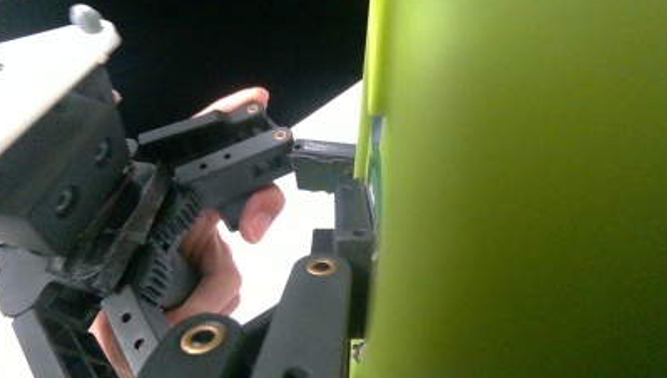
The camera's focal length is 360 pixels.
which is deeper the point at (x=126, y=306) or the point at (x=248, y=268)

the point at (x=248, y=268)

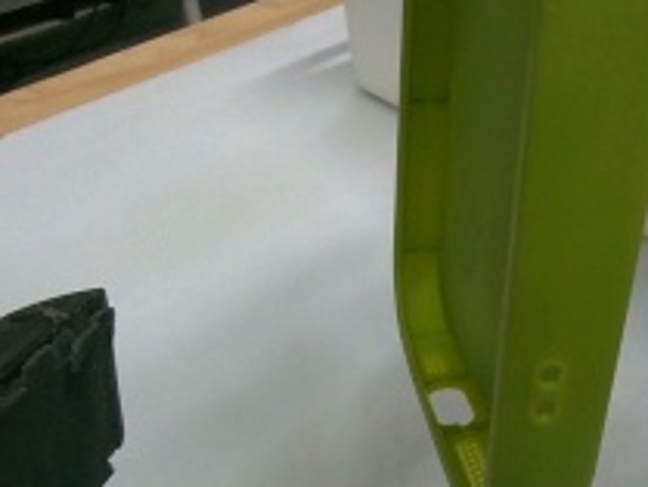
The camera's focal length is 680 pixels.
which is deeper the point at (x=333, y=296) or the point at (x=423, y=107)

the point at (x=333, y=296)

